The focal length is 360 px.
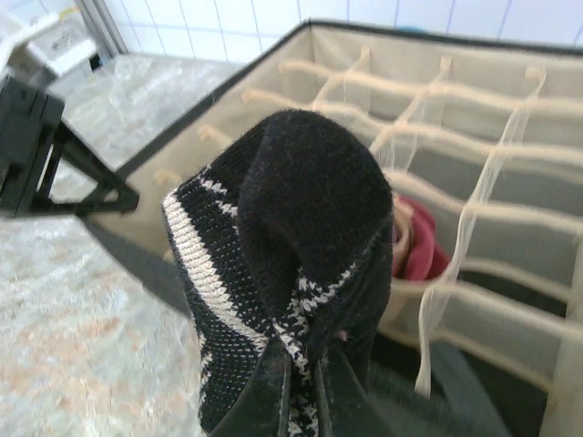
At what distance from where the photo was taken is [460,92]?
33.1 centimetres

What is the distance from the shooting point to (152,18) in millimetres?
634

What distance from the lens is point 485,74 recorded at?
0.326 meters

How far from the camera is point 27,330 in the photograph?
0.309m

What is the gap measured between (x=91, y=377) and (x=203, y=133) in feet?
0.706

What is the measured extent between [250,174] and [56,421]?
285mm

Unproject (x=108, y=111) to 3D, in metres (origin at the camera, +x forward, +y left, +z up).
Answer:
(0.540, 0.284, 0.164)

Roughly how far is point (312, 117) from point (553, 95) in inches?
12.91

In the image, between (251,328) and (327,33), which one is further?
(327,33)

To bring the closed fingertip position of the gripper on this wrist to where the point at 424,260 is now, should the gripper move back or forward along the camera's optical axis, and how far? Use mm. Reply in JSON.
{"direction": "forward", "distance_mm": 111}

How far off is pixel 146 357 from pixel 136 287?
0.070m

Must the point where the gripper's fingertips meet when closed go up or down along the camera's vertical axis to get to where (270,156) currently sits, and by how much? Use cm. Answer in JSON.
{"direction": "up", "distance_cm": 4.9}

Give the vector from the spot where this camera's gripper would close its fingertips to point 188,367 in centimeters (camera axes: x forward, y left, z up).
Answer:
(17.4, 8.3, -7.8)

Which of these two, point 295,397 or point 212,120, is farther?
point 212,120

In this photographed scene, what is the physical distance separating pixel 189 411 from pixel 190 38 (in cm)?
60.6

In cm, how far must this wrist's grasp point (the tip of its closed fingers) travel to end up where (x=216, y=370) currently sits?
2.6

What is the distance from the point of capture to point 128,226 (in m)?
0.266

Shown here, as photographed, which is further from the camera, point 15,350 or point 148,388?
point 15,350

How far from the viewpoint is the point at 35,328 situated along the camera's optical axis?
0.309 metres

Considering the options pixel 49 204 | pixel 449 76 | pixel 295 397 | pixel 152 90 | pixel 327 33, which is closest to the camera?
pixel 295 397

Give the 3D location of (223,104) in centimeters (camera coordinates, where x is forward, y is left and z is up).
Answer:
(31.8, 6.4, 10.3)

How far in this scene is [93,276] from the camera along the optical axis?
0.338 metres

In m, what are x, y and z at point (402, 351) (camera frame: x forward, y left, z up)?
(0.247, -0.075, -0.092)

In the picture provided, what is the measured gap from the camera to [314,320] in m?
0.080

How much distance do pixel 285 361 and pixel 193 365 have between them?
225mm

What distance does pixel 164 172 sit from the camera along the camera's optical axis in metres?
0.287

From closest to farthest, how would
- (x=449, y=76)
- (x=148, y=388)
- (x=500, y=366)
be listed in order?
(x=500, y=366) < (x=148, y=388) < (x=449, y=76)
